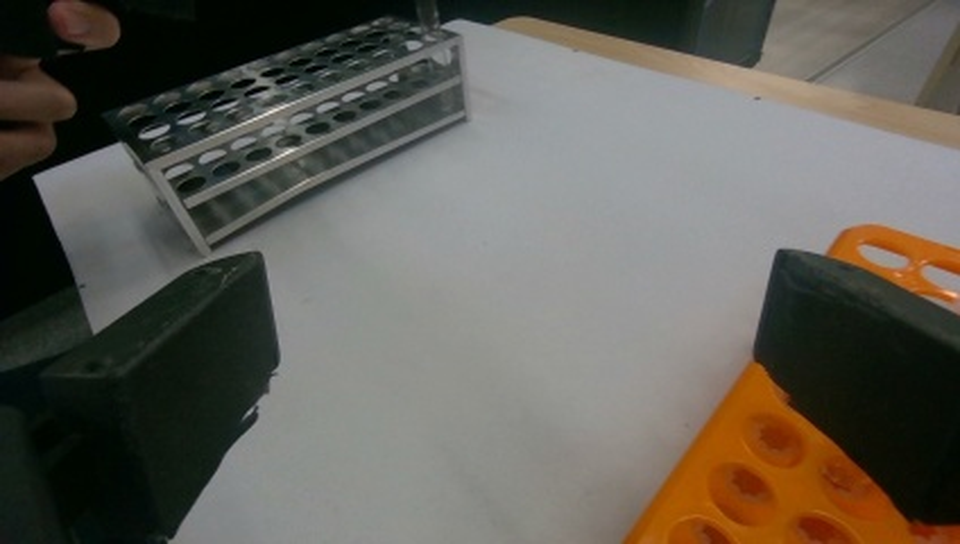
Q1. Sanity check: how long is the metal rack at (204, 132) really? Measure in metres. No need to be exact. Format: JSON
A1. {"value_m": 0.24}

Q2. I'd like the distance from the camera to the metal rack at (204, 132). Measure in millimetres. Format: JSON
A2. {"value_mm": 306}

